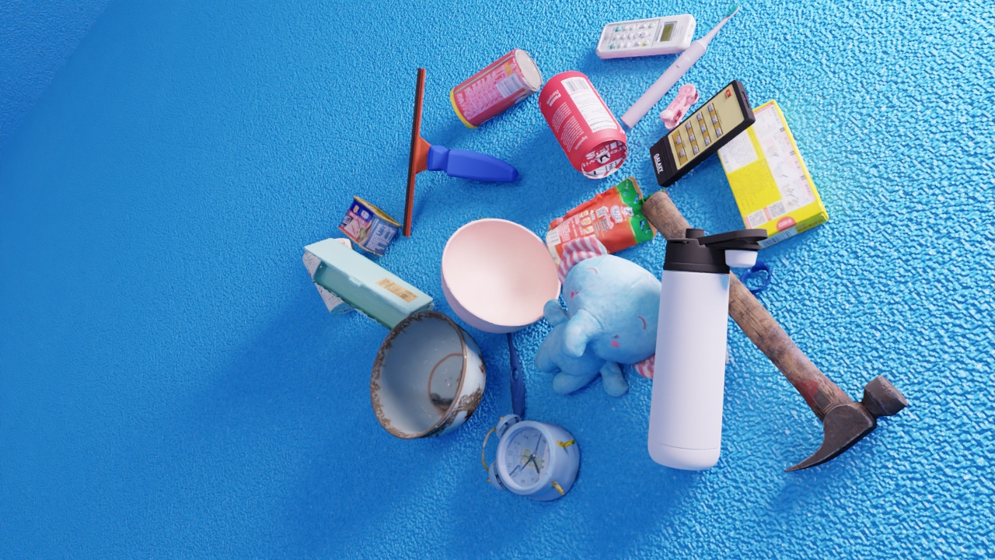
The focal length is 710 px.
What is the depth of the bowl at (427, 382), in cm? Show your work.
Edges: (427, 310), (427, 436)
Real size parallel to the image plane ≈ 16.0 cm
Apparent size = 436 − 310 = 126 px
Distance from the camera = focal length × real size / apparent size = 710 × 16.0 / 126 = 90.2 cm
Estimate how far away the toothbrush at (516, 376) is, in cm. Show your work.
Edges: (512, 334), (517, 415)
Real size parallel to the image plane ≈ 10.2 cm
Apparent size = √((517 − 512)² + (415 − 334)²) = 81 px
Distance from the camera = focal length × real size / apparent size = 710 × 10.2 / 81 = 89.4 cm
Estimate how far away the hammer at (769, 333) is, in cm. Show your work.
Edges: (662, 191), (815, 466)
Real size parallel to the image plane ≈ 31.9 cm
Apparent size = √((815 − 662)² + (466 − 191)²) = 315 px
Distance from the camera = focal length × real size / apparent size = 710 × 31.9 / 315 = 71.9 cm
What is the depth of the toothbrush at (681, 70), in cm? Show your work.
Edges: (737, 7), (625, 125)
Real size parallel to the image plane ≈ 20.0 cm
Apparent size = √((737 − 625)² + (125 − 7)²) = 163 px
Distance from the camera = focal length × real size / apparent size = 710 × 20.0 / 163 = 87.1 cm
